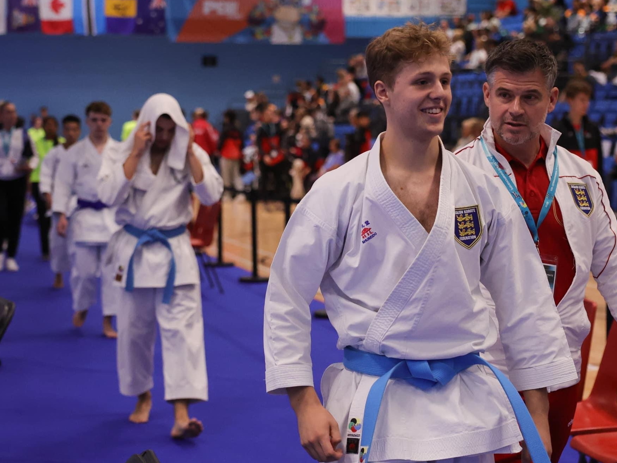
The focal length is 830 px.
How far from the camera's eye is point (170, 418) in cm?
458

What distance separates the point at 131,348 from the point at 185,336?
1.05ft

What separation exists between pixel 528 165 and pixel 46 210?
7787mm

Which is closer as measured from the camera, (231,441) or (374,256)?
(374,256)

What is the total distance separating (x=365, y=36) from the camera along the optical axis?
1962 centimetres

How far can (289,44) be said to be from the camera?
926 inches

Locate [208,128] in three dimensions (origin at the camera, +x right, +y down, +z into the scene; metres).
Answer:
(-1.92, -1.98, 15.97)

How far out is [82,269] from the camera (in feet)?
21.7

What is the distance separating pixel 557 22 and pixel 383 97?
44.5 ft

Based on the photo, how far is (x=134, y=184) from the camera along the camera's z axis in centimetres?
433

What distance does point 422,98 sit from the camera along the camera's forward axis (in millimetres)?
1932

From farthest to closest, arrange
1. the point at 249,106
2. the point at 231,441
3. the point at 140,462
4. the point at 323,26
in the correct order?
the point at 249,106, the point at 323,26, the point at 231,441, the point at 140,462

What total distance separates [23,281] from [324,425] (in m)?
7.73

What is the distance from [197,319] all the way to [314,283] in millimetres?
2517

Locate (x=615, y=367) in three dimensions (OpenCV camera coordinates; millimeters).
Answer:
(1183, 523, 3207)

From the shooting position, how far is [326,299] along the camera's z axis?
82.4 inches

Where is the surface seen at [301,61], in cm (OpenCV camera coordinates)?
(-21, -476, 2328)

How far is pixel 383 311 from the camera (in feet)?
6.29

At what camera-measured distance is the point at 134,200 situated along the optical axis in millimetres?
4379

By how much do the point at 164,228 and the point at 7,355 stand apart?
232 centimetres

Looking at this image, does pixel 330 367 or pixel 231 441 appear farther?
pixel 231 441

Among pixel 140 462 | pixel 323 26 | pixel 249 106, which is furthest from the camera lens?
pixel 249 106

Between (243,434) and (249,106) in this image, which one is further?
(249,106)
